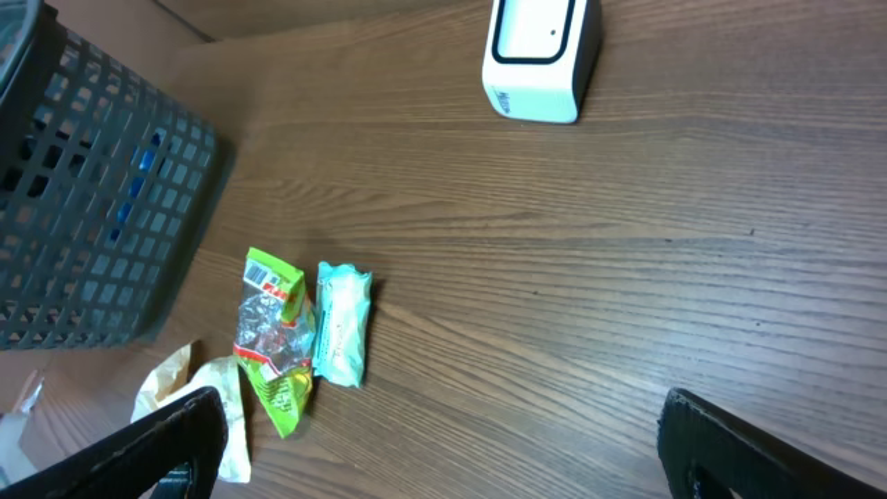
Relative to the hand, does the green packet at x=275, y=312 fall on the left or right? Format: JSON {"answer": "left"}
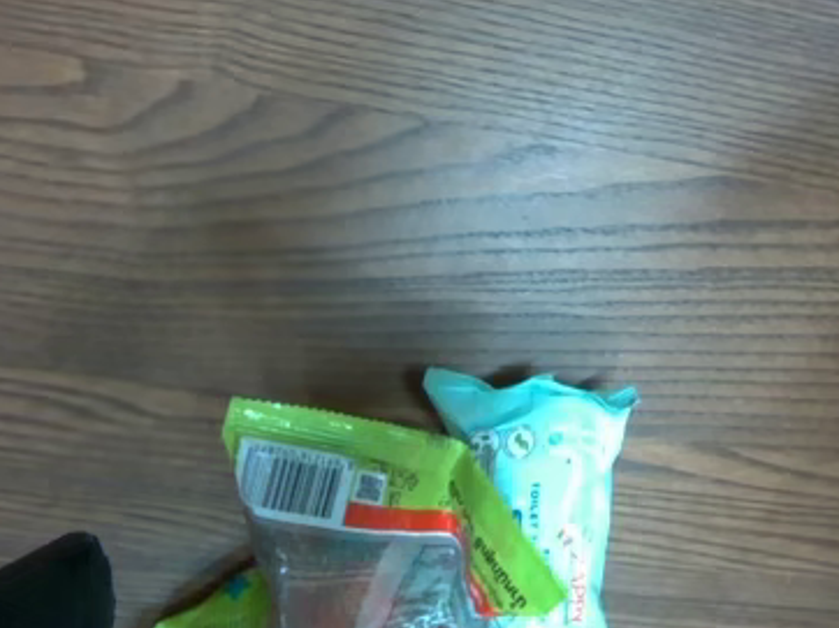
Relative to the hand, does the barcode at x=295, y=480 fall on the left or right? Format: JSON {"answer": "left"}
